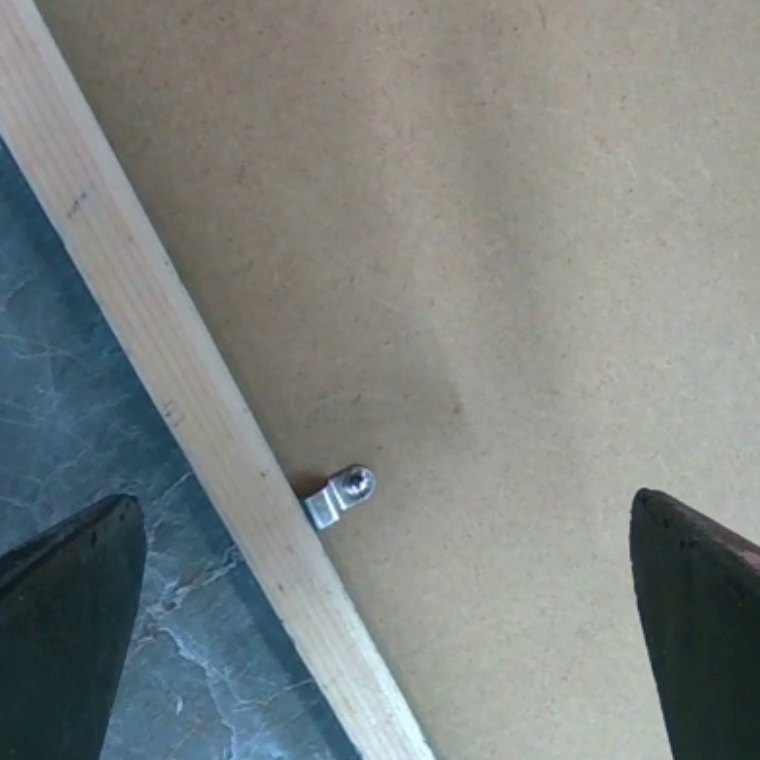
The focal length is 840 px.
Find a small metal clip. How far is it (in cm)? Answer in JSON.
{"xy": [341, 496], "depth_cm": 18.3}
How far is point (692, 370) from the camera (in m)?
0.211
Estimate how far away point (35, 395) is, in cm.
15.8
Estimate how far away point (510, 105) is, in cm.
17.9
